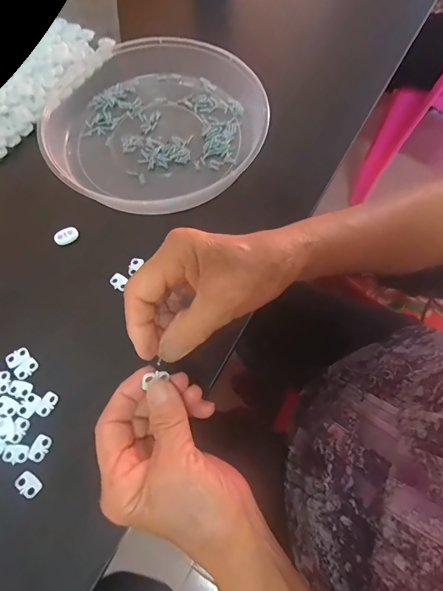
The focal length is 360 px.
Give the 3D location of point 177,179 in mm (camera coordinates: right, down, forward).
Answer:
(-47, -124, 385)

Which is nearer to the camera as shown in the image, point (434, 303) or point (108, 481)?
point (108, 481)

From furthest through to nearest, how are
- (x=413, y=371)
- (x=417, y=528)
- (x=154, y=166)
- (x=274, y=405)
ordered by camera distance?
1. (x=274, y=405)
2. (x=154, y=166)
3. (x=413, y=371)
4. (x=417, y=528)

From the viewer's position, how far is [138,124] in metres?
0.41

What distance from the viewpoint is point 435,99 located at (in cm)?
92.2

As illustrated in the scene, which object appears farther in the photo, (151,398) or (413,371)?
(413,371)

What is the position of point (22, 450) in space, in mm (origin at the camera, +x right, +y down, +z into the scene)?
(-153, 119, 275)

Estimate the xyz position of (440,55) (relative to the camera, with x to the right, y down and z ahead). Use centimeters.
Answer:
(63.2, -69.0, 103.1)

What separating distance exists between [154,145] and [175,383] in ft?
0.92

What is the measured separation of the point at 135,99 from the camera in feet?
1.42

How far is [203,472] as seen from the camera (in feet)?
0.66

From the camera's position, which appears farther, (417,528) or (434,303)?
(434,303)

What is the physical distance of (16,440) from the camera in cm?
27.8

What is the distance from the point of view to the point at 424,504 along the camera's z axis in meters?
0.23

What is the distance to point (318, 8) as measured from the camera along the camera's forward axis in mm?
685

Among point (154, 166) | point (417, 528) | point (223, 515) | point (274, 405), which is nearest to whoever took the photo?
point (223, 515)

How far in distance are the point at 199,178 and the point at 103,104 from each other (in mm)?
160

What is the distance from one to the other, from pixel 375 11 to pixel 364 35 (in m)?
0.05

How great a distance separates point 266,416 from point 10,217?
484mm

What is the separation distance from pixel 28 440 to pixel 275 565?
20.1 cm

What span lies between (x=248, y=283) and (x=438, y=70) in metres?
1.26

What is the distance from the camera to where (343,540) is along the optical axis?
282 mm

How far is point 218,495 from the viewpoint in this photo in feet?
0.66
